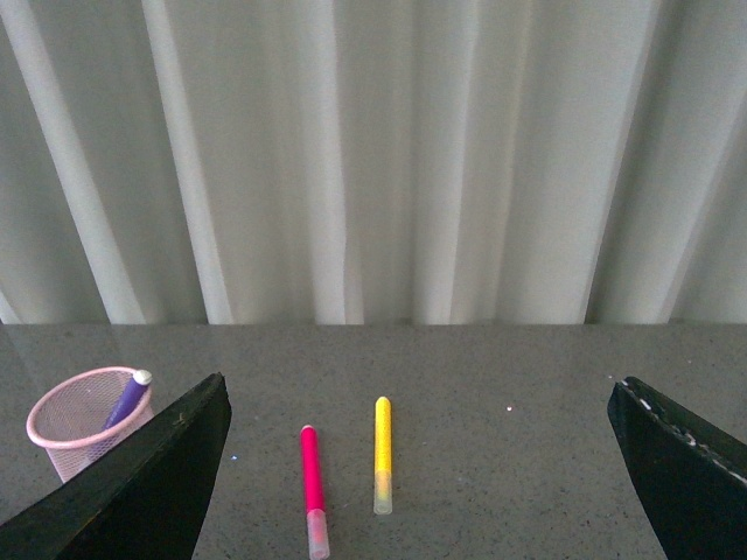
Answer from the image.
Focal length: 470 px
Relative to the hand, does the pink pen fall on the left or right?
Left
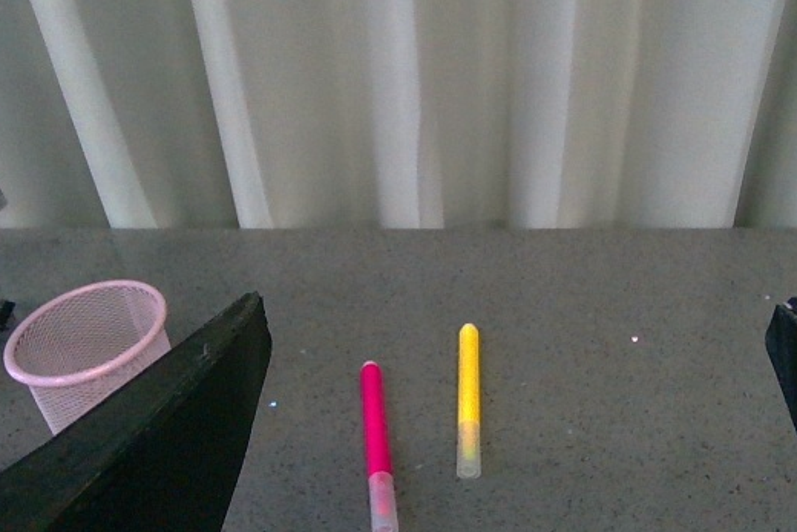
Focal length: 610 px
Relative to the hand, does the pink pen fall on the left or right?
Left
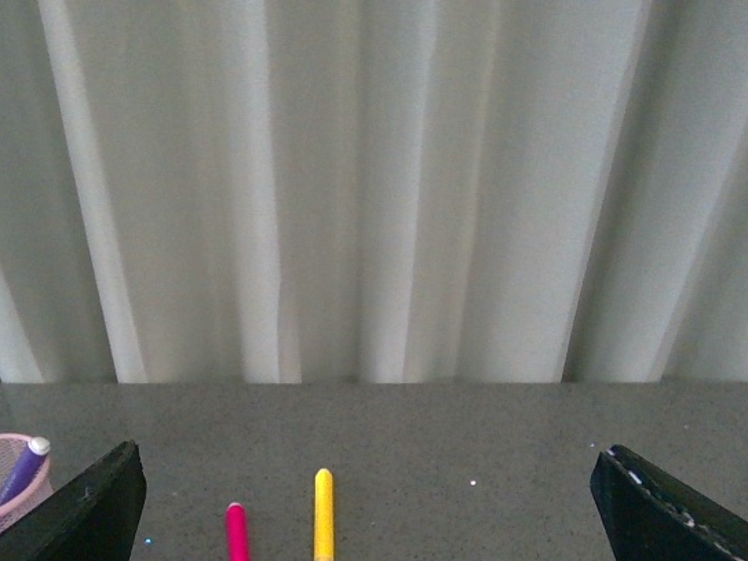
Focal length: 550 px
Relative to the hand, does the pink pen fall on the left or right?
Left
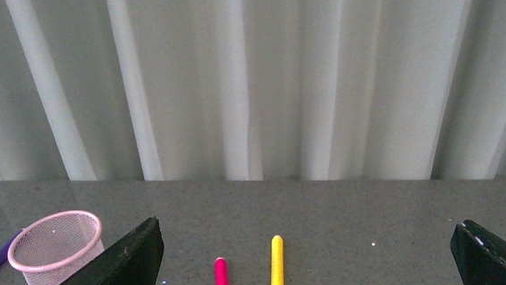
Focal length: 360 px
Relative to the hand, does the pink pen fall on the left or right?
Left
